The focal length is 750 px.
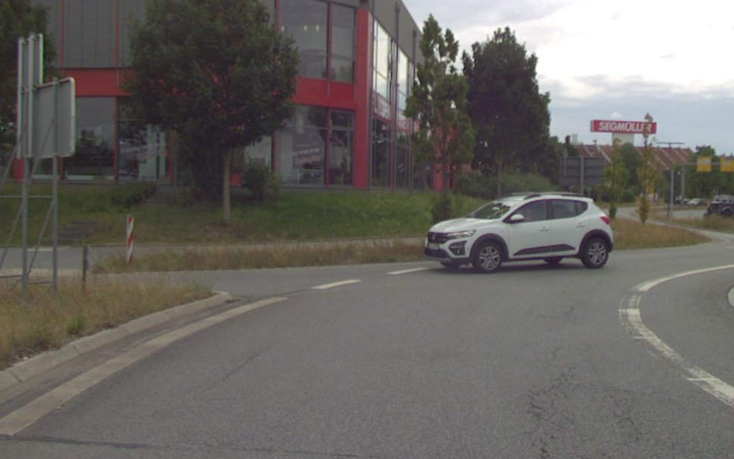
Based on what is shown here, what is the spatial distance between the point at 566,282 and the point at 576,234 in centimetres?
173

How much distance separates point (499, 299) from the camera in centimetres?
1147

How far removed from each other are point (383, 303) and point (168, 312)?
3183 mm

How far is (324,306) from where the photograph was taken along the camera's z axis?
35.7 ft

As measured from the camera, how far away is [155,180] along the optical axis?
31.3 m

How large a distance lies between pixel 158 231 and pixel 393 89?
20716 mm

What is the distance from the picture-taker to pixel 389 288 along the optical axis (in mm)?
13239

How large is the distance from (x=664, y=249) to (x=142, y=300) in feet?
62.6

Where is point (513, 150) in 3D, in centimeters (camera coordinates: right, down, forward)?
(641, -339, 3264)

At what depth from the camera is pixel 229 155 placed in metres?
22.9

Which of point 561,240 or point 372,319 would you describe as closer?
point 372,319

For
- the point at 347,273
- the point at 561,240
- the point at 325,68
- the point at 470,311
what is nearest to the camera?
the point at 470,311

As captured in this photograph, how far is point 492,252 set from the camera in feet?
48.4

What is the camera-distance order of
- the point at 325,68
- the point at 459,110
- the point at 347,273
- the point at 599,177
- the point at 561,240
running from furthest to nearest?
the point at 599,177, the point at 325,68, the point at 459,110, the point at 347,273, the point at 561,240

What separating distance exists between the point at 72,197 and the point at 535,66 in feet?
63.0

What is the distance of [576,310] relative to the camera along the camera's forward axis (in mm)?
10163

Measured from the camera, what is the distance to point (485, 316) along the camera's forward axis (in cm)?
969

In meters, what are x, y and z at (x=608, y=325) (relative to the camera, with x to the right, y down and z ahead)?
(2.86, 1.10, 8.85)

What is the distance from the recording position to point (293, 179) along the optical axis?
33.7 m

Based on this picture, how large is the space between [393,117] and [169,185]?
50.3 ft

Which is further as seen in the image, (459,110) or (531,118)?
(531,118)

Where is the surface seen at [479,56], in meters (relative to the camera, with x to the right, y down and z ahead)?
(4.82, -7.19, 31.79)

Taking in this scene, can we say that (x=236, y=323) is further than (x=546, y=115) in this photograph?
No
